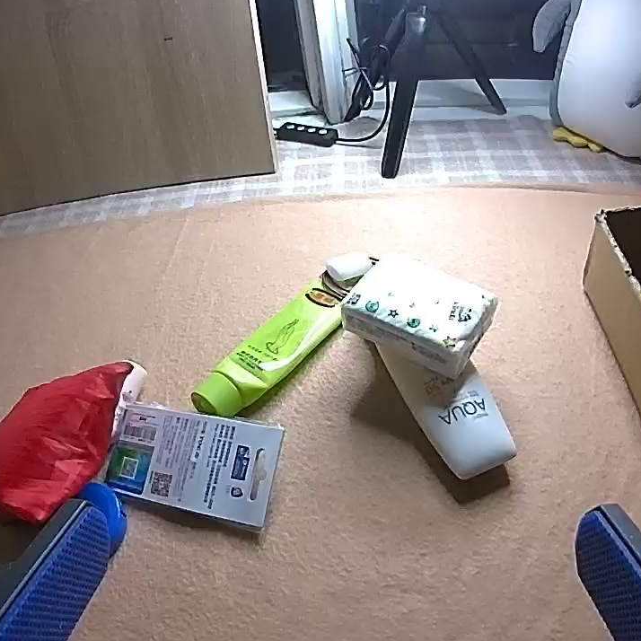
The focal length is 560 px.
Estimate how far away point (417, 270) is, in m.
0.32
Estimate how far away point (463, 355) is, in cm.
28.6
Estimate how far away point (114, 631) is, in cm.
24.7
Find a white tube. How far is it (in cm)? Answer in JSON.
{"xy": [460, 428], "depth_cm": 28.2}
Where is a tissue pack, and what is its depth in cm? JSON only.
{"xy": [419, 311], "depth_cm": 29.4}
